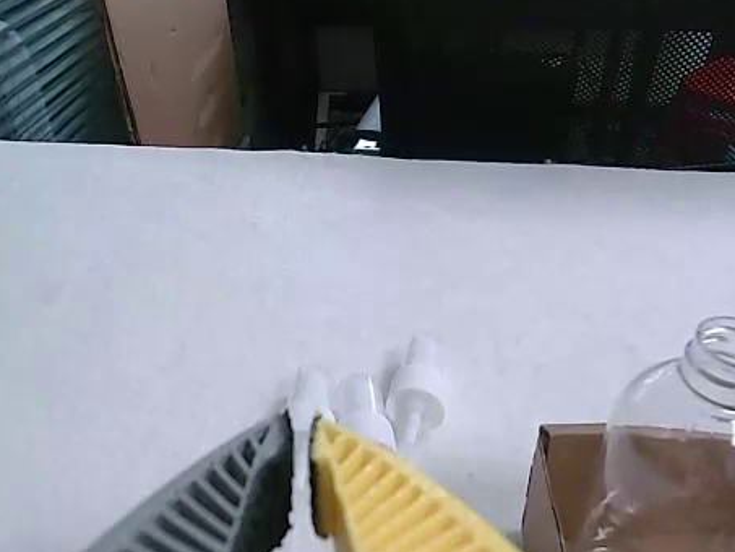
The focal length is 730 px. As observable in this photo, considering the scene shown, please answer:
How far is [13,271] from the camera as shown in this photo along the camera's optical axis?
0.400 metres

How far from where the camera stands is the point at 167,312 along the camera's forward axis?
14.53 inches

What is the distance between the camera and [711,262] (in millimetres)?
393

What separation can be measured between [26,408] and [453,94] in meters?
0.466

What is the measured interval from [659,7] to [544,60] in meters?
0.094

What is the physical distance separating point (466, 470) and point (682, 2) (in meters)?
0.428

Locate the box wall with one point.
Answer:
(558,492)

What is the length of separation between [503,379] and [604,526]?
0.112 meters

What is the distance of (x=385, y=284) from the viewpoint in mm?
385

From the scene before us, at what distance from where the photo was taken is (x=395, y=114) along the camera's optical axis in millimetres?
707

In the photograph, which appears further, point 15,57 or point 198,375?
point 15,57

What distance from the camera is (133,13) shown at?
1.170 m

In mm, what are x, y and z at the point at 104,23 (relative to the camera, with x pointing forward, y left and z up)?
(1122, 404, 388)

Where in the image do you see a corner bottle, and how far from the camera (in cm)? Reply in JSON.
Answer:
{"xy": [696, 455], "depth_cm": 18.1}

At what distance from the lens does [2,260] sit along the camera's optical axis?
40.8 cm

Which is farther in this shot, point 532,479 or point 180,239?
point 180,239

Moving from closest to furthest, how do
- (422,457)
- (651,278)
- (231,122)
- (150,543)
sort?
(150,543)
(422,457)
(651,278)
(231,122)

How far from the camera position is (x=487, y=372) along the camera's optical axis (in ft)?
1.082

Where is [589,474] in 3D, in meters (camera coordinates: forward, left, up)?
(0.237, -0.071, -0.064)
